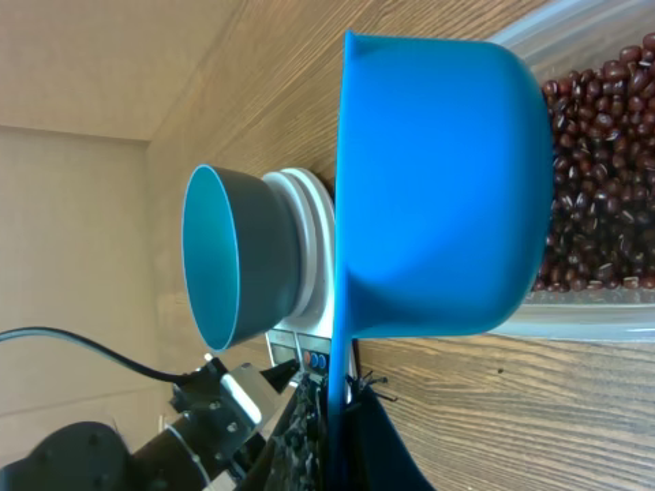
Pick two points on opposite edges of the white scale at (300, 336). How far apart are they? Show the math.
Actual size: about 19.0 cm
Edges: (298, 169), (302, 366)
Size in the image = sqrt((302 - 298)^2 + (366 - 169)^2) = 197 px
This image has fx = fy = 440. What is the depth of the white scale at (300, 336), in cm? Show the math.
Depth = focal length * actual size / size in the image = 440 * 19.0 / 197 = 42.4 cm
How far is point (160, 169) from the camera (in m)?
1.003
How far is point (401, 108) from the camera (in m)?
0.093
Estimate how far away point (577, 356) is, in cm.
22.6
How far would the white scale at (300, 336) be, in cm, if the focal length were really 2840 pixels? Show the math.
Depth = focal length * actual size / size in the image = 2840 * 19.0 / 197 = 273.9 cm
